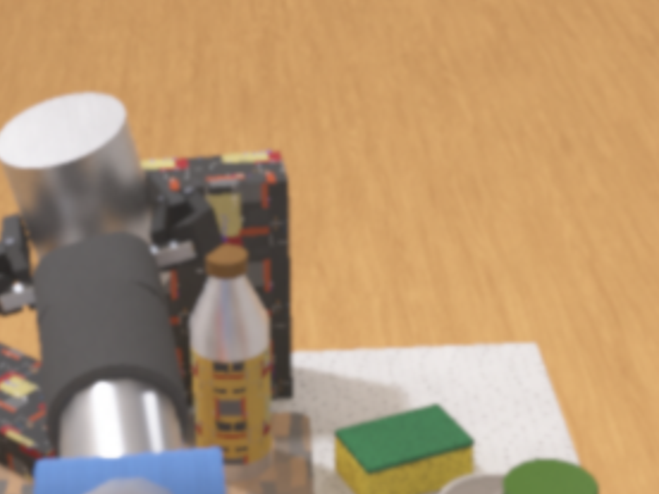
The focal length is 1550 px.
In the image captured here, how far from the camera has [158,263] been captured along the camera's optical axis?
0.750 metres

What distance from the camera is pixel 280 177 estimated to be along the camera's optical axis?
47.42 inches

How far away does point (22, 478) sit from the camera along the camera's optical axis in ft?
3.906

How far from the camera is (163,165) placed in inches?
48.31

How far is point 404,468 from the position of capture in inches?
45.35

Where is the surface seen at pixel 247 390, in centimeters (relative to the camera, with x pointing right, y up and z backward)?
(-6.1, -10.7, -115.2)

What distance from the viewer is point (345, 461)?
117.5 centimetres

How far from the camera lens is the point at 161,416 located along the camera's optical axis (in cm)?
62.9

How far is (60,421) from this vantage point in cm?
64.4

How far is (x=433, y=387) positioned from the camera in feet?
4.294
